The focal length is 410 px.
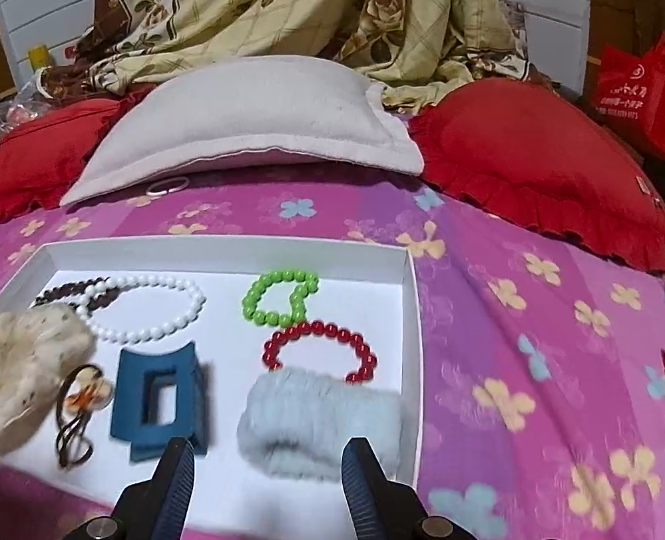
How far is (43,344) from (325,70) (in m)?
0.466

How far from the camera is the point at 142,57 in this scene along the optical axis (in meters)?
0.783

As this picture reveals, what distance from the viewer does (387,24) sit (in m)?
0.820

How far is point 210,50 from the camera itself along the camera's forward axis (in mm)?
815

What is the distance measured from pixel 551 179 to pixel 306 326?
1.020 feet

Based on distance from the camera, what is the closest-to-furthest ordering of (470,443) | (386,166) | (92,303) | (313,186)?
(470,443) < (92,303) < (386,166) < (313,186)

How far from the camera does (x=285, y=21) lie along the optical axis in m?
0.739

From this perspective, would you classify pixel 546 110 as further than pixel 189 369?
Yes

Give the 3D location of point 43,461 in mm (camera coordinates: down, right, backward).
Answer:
(113, -175, -185)

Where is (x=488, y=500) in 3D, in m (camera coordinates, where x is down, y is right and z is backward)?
(0.114, 0.087, -0.179)

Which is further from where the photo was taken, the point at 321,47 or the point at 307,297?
the point at 321,47

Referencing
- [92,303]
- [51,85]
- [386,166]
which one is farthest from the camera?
[51,85]

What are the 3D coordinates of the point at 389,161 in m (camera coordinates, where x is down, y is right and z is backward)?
(-0.113, 0.061, -0.416)

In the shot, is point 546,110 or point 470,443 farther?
point 546,110

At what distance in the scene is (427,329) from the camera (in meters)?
0.277

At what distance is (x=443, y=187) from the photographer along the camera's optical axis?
1.423 feet

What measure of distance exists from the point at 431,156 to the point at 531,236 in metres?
0.152

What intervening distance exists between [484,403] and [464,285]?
0.109m

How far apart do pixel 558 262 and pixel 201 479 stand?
1.138 feet

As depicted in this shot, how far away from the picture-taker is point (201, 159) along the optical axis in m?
0.420

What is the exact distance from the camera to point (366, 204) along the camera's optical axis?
41.5 cm

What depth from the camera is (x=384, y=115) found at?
473mm

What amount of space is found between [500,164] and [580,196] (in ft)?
0.308
